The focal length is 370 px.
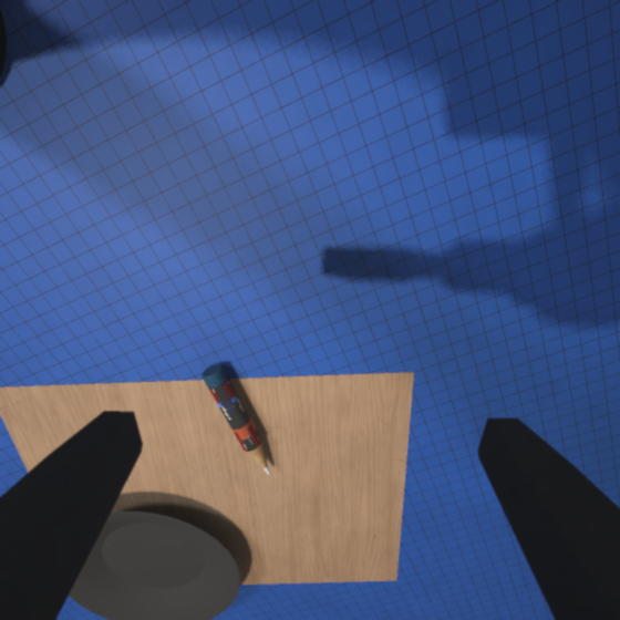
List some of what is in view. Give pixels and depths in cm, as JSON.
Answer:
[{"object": "plate", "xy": [156, 571], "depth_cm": 36.5}, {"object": "marker", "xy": [235, 412], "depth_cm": 27.1}]

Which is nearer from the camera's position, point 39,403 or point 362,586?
point 39,403

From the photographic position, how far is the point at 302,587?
382mm

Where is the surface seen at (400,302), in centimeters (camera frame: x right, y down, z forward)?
(6.2, -0.5, 25.3)

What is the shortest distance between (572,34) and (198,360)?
0.296 meters

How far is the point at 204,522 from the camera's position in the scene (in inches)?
13.44

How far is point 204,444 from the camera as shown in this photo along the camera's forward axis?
0.996 feet

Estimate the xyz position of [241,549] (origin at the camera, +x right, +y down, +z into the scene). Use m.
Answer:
(-0.066, 0.234, 0.357)

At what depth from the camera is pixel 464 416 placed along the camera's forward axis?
0.292 m

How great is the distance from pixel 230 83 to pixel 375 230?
0.384ft

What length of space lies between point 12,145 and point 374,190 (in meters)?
0.214

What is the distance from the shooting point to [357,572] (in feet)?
1.219

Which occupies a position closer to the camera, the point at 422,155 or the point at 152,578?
the point at 422,155

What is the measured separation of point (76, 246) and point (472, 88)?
0.839ft

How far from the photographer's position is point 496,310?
10.04 inches

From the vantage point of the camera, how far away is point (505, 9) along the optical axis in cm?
18.7

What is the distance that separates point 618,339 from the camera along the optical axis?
0.866ft

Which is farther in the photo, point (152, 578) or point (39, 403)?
point (152, 578)
